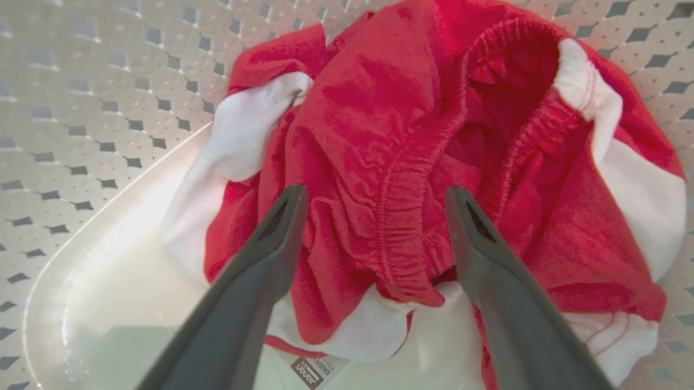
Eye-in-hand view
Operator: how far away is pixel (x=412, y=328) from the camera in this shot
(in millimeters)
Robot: Around 176 millimeters.
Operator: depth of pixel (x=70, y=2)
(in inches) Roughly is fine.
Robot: Around 3 inches.
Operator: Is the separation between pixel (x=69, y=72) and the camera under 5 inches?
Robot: Yep.
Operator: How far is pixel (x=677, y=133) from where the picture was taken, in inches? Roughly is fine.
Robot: Around 5 inches.
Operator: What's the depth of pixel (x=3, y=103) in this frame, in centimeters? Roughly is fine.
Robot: Around 8 centimeters.
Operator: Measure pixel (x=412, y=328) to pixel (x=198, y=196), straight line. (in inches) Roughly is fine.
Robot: Around 5 inches.
